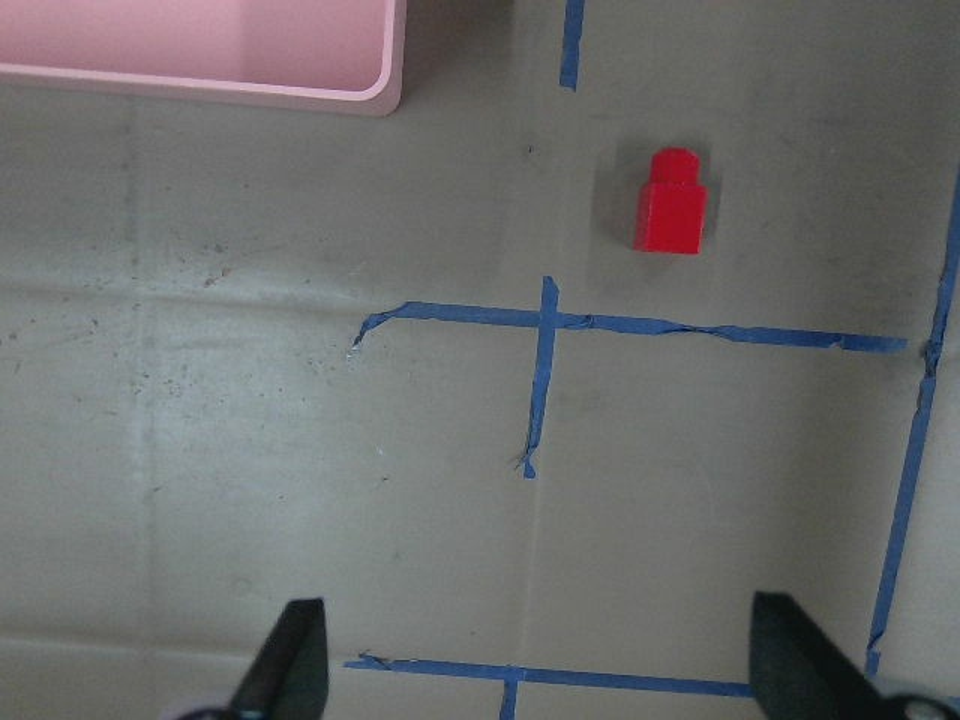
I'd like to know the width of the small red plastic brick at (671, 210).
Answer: That'd be about 3.6 centimetres.
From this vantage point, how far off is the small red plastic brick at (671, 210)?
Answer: Approximately 38.3 centimetres.
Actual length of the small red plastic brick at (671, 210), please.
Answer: Probably 5.7 centimetres.
